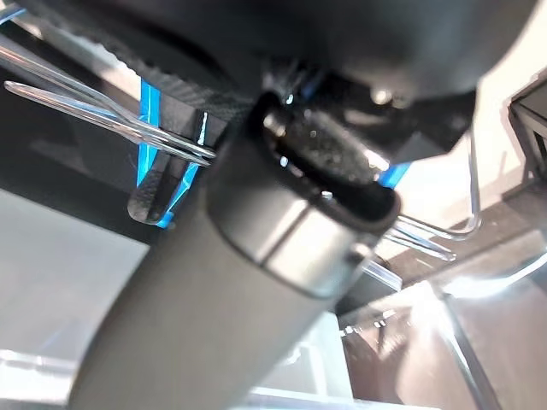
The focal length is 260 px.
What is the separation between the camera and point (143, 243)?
713 mm

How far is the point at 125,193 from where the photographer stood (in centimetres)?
58.9

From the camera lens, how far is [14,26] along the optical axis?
1.372 feet

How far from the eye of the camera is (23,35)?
0.422 meters

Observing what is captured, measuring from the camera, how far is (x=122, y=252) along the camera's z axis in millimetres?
650

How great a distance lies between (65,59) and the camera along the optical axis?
0.466 m

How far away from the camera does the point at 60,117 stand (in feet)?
1.473

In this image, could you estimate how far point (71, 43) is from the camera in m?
0.459
